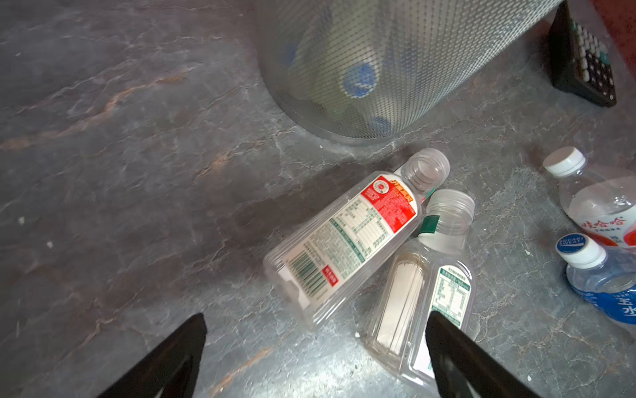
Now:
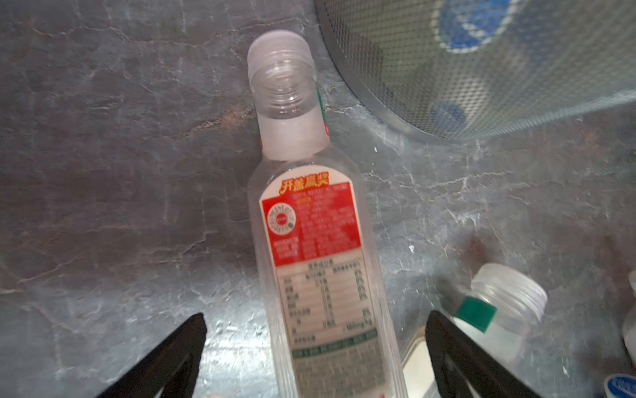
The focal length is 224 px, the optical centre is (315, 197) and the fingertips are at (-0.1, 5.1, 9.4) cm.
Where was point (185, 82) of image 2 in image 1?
[182, 151]
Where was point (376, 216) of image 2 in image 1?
[337, 189]
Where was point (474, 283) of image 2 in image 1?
[428, 207]
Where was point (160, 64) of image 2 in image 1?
[163, 146]
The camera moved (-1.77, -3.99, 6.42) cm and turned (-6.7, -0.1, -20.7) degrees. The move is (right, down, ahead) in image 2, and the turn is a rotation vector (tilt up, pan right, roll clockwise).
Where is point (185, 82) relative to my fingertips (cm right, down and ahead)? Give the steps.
In image 1: (182, 151)
Lens distortion: small
Without the rotation = (182, 151) rotated by (6.7, 0.1, 20.7) degrees = (207, 77)
Shift in x = 207 - 185 = 22 px
Pixels from centre = 207 - 315 = -108 px
Depth = (focal length * move right - pixels from centre * move ahead) / shift = (224 * (-1.77) - (-108) * 6.42) / 22 = (-396.48 - (-693.36)) / 22 = 296.88 / 22 = 13.5 cm
Right of the camera ~ -7.9 cm
Down from the camera ~ -6.5 cm
Offset = (right, down, depth) - fingertips = (-7.9, -6.5, 13.5) - (-0.1, 5.1, 9.4) = (-7.8, -11.6, 4.1) cm
Is that point where the fingertips would close? no
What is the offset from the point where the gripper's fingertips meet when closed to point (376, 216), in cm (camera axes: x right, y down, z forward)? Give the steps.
In image 1: (337, 189)
Lens distortion: small
Without the rotation = (337, 189) rotated by (6.7, 0.1, 20.7) degrees = (344, 172)
Shift in y = 172 - 216 = -44 px
Pixels from centre = 172 - 197 = -25 px
Depth = (focal length * move down - pixels from centre * move ahead) / shift = (224 * (-3.99) - (-25) * 6.42) / (-44) = (-893.76 - (-160.5)) / (-44) = -733.26 / (-44) = 16.7 cm
Right of the camera = (x - centre x) * depth / focal length = (376 - 315) * 16.7 / 224 = 4.5 cm
Down from the camera = (y - centre y) * depth / focal length = (216 - 197) * 16.7 / 224 = 1.4 cm
Offset = (right, down, depth) - fingertips = (4.5, 1.4, 16.7) - (-0.1, 5.1, 9.4) = (4.6, -3.7, 7.3) cm
Is that point where the fingertips would close? no
